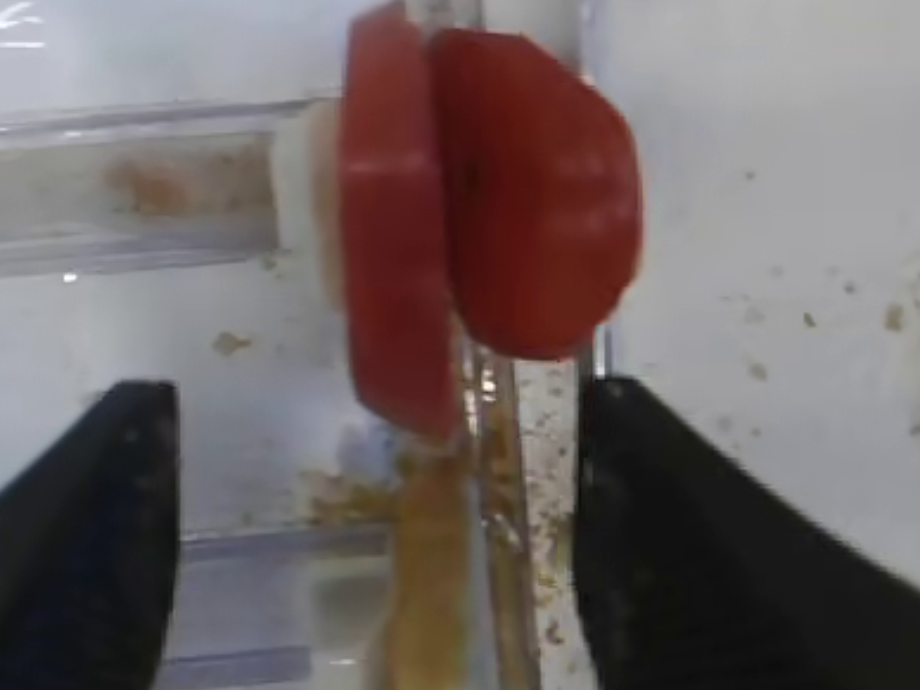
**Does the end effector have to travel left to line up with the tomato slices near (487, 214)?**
no

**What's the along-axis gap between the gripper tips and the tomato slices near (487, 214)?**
8.5 centimetres

